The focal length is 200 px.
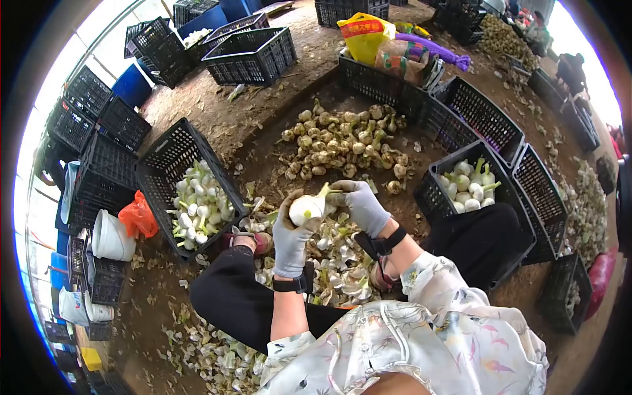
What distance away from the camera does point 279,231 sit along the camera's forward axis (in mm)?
359

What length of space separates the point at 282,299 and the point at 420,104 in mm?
877

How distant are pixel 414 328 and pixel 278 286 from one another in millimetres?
246

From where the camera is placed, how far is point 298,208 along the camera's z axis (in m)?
0.368

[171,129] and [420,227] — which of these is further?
[420,227]

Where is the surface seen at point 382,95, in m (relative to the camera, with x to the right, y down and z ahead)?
(0.276, -0.527, 0.829)

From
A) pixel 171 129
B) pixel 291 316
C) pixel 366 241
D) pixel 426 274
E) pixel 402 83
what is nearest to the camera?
pixel 426 274

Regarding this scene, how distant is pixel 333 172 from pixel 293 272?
589 millimetres

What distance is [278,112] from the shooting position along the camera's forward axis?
33.52 inches

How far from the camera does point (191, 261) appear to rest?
30.82 inches

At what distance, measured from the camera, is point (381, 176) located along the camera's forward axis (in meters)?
0.804

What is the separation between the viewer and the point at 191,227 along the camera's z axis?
61.2 cm

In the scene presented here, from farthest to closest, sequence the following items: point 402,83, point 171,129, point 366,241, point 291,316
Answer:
point 402,83
point 171,129
point 366,241
point 291,316

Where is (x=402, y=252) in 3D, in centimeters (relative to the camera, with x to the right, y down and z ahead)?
(14.3, 8.3, 34.4)

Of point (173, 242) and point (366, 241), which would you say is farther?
point (173, 242)

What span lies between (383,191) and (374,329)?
0.622m

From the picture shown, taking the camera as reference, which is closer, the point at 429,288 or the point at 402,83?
the point at 429,288

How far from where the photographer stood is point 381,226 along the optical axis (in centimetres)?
35.3

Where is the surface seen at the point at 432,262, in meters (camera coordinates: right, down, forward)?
(0.192, 0.100, 0.316)

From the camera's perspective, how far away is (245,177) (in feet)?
2.835

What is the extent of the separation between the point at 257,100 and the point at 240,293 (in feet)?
2.865

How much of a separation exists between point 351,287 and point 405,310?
0.357 meters

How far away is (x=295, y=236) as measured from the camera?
0.344 m
